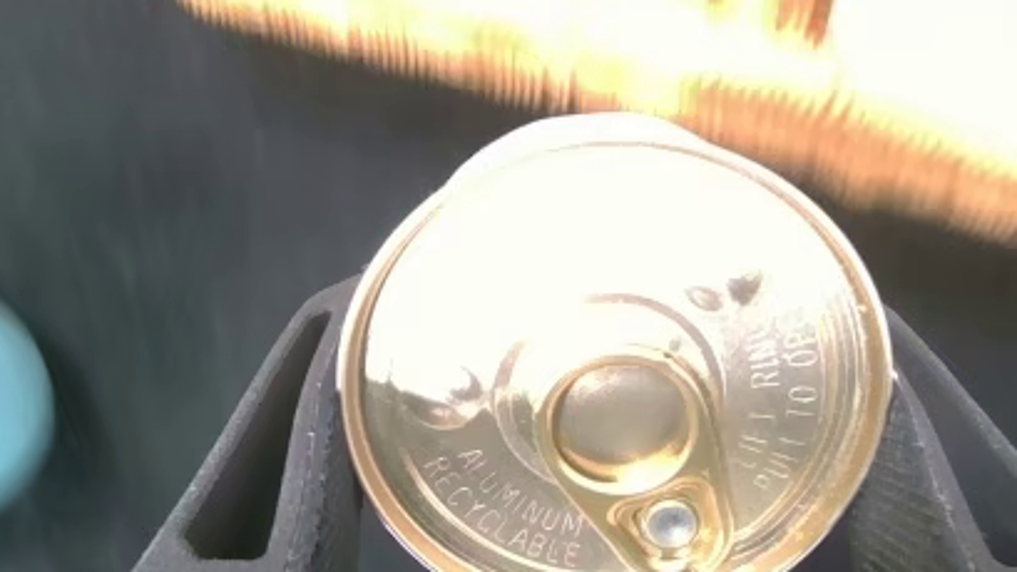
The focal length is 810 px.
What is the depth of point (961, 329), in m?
0.227
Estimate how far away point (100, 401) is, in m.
0.239
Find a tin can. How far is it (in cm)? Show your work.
Location: (620, 364)
Edge pixels: (374, 260), (852, 499)
Span in pixels = sqrt((852 - 374)^2 + (499 - 260)^2) = 534 px
Actual span ≈ 6.3 cm
Depth = focal length * actual span / span in pixels = 810 * 6.3 / 534 = 9.6 cm
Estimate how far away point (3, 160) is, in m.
0.239
